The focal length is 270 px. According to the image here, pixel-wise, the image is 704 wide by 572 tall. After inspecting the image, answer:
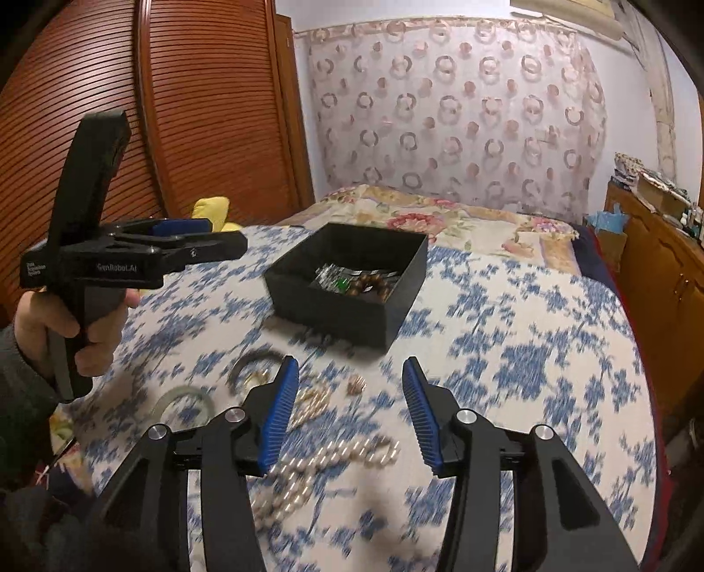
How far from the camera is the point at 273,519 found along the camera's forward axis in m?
0.121

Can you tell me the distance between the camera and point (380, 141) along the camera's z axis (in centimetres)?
187.8

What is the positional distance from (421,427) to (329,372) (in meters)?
0.144

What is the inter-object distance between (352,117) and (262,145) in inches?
44.67

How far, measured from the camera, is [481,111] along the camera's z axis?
1.412 meters

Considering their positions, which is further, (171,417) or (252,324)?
(252,324)

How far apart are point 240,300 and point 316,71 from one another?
2.311 metres

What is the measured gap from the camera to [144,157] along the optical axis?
24.68 inches

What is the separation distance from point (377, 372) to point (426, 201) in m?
1.300

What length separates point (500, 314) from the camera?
0.248 metres

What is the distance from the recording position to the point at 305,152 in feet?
6.518

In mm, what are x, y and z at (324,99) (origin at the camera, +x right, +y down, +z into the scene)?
(-212, -1636, 1808)

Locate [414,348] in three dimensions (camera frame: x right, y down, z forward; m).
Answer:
(0.056, 0.045, 0.231)

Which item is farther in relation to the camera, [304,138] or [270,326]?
[304,138]

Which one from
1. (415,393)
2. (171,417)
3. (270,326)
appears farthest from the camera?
(270,326)

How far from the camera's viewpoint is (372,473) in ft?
0.486

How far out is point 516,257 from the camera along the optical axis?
0.850 metres

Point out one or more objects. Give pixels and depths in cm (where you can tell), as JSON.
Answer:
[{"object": "pearl strand", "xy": [308, 471]}, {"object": "black box", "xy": [348, 282], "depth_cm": 30.3}]
